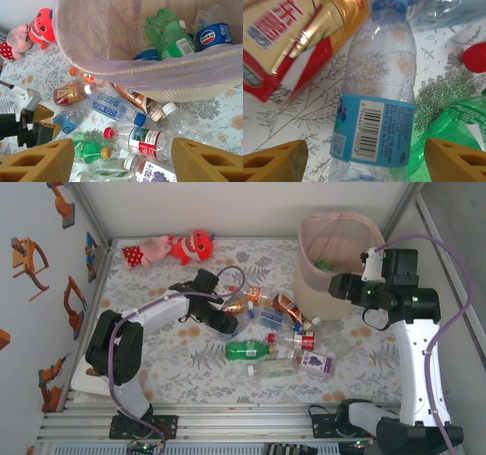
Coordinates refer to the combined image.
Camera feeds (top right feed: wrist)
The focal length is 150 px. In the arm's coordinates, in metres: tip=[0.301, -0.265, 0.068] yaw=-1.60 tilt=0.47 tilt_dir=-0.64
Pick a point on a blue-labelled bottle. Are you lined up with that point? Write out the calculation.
Blue-labelled bottle: pixel (376, 110)
Spot straight below the gripper: (365, 146)
Offset right in the image ≈ 0.003 m
Offset up in the image ≈ 0.024 m
Image right, in the arm's axes = (cos(yaw), sin(yaw)) = (cos(-1.60), sin(-1.60)) = (-0.029, -1.000)
Image up, in the arm's axes = (-sin(yaw), cos(yaw)) = (1.000, -0.029)
Move = offset right · image right + offset up · image up = 0.003 · (-0.029, -1.000) + 0.024 · (1.000, -0.029) = (0.024, -0.004) m
Target = tip + move = (0.301, -0.265) + (0.024, -0.004) = (0.325, -0.269) m
Distance to move = √(0.024² + (-0.004)²) = 0.024 m
Lined up (within 0.02 m)? 0.024 ≥ 0.02, so no
